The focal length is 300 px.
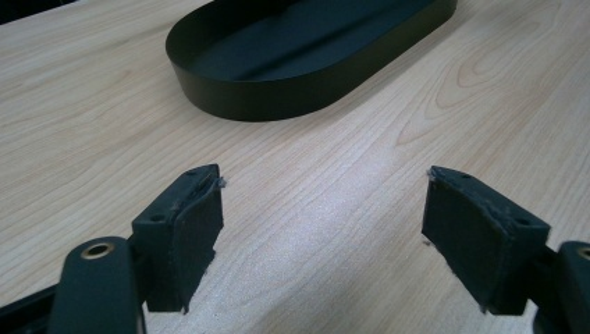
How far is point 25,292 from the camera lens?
137 mm

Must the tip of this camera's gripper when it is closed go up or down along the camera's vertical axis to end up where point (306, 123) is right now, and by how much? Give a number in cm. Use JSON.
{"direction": "up", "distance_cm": 3.6}

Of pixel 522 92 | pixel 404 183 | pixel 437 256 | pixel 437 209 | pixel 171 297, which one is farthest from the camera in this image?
pixel 522 92

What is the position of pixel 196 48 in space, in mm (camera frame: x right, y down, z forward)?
(-85, -103, 260)

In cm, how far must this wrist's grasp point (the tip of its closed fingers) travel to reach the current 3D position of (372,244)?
4.7

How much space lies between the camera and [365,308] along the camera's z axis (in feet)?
0.401

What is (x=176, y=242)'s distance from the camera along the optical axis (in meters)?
0.069

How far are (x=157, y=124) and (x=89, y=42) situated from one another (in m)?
0.179

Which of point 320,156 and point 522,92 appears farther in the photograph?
point 522,92

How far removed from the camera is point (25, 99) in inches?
9.58

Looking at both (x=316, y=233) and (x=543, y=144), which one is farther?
(x=543, y=144)

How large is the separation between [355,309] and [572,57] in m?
0.246

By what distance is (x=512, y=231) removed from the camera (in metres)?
0.065

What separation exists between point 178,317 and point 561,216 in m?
0.179

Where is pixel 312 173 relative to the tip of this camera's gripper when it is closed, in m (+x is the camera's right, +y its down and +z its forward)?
(0.000, -0.004, 0.056)

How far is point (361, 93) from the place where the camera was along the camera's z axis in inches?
8.37

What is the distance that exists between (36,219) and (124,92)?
11.6 centimetres

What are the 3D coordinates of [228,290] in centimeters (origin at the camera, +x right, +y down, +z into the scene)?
(-2.9, 5.4, 13.1)

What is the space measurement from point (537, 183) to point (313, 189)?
11.5cm

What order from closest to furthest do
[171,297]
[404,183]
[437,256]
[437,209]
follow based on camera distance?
[171,297]
[437,209]
[437,256]
[404,183]

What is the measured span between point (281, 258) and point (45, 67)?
29.7 centimetres

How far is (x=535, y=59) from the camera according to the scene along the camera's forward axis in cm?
22.3

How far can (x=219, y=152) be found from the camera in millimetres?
187

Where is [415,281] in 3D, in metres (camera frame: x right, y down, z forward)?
(0.051, 0.048, 0.127)

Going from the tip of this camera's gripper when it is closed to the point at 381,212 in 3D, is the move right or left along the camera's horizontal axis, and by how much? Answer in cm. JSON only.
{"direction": "right", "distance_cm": 3.4}

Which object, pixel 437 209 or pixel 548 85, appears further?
pixel 548 85

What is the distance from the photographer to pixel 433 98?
0.203 metres
